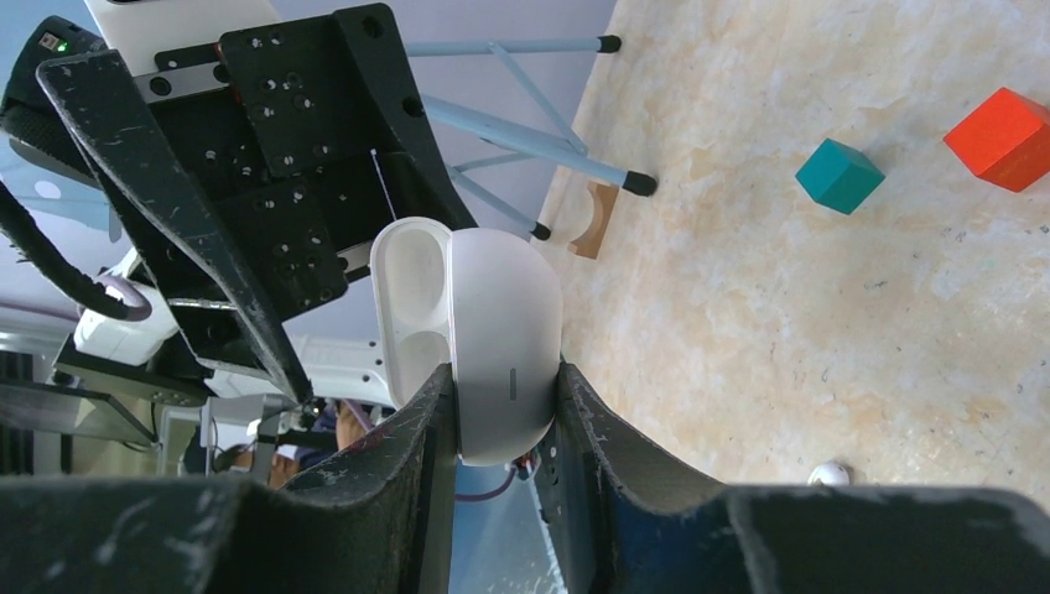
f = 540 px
Q: If you cut out the teal cube seen at (840, 175) and the red cube seen at (1003, 137) and pasted them in a row reversing their left-to-right order, which would be leftmost, the red cube seen at (1003, 137) or the teal cube seen at (840, 175)?
A: the red cube
Q: If the teal cube seen at (840, 175) were pushed directly away from the red cube seen at (1003, 137), would it move to the left or right in the image?
A: left
